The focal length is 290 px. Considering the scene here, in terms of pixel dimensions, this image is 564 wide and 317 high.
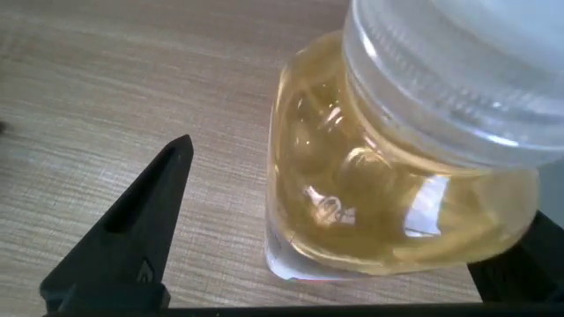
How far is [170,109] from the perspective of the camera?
25.5cm

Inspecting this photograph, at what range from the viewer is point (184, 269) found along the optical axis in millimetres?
190

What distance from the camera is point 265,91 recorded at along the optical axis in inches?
10.74

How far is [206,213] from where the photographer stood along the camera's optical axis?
210 mm

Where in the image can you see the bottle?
(379, 185)

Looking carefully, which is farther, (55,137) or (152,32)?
(152,32)

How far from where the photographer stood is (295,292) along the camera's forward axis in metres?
0.188

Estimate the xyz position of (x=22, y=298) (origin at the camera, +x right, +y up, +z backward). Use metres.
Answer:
(-0.159, -0.088, -0.176)

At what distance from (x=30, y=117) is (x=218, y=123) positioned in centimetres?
15.8

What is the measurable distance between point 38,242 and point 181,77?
0.173 m

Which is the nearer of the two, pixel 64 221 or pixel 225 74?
pixel 64 221

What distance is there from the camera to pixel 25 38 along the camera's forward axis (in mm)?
287

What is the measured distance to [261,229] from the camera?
0.679 ft

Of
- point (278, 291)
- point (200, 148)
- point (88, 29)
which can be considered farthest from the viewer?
point (88, 29)

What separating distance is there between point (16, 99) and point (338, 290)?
30.8 centimetres

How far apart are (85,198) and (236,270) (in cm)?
12.4

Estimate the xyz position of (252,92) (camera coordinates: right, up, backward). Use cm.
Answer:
(-2.6, 6.1, -27.1)

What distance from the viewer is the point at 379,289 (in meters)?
0.193
